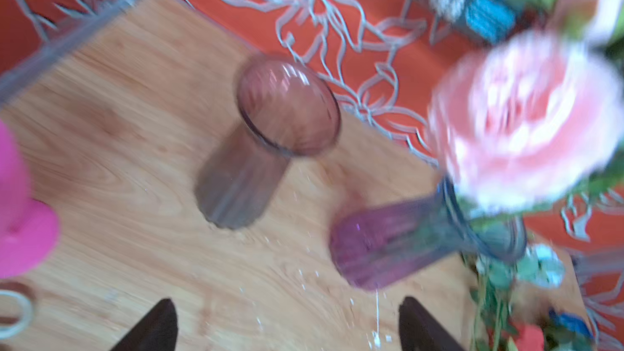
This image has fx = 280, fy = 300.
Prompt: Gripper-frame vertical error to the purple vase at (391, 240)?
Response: Down: 154 mm.

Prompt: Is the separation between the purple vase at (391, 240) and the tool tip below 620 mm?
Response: Yes.

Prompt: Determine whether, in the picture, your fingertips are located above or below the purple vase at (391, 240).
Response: Below.

